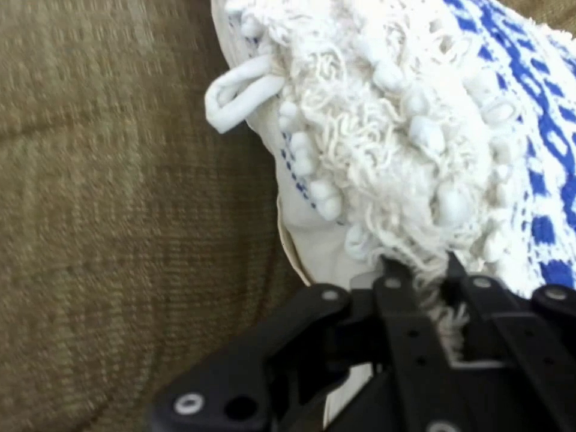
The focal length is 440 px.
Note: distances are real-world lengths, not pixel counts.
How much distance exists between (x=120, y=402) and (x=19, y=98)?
0.17m

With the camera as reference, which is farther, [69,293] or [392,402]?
[69,293]

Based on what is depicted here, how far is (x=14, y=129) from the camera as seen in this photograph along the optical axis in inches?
9.49

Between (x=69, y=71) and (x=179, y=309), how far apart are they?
148mm

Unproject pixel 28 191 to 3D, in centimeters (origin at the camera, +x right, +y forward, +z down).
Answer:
(-12.7, 23.0, -1.2)

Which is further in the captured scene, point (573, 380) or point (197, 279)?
point (197, 279)

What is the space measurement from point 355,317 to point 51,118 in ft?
0.68

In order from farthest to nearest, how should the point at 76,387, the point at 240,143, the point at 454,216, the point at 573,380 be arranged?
the point at 240,143 → the point at 76,387 → the point at 454,216 → the point at 573,380

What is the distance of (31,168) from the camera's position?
23.4cm

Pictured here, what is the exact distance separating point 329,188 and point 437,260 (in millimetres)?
43

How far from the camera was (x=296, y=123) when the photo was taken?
156mm

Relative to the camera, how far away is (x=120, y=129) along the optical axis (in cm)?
25.0

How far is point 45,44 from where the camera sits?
0.26 m

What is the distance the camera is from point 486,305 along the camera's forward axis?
11.2cm

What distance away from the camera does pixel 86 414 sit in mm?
207

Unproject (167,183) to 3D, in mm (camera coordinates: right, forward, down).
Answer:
(-65, 247, -18)

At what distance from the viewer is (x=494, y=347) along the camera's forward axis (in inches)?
3.75

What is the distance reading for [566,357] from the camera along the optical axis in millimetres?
85

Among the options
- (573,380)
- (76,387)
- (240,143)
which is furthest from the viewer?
(240,143)

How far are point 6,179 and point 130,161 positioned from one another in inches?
2.26

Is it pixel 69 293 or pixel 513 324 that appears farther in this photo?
pixel 69 293

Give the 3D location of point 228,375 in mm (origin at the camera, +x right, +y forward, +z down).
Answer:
(-12, 92, 33)

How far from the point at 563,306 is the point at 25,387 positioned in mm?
219
